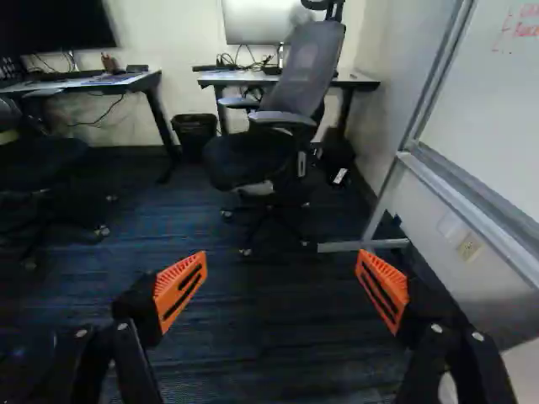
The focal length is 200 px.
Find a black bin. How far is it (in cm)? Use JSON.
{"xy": [195, 130], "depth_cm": 179.7}
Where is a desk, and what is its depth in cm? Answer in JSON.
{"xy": [359, 82], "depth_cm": 135.9}
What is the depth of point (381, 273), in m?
0.143
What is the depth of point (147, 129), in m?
1.985
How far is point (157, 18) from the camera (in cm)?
142.2
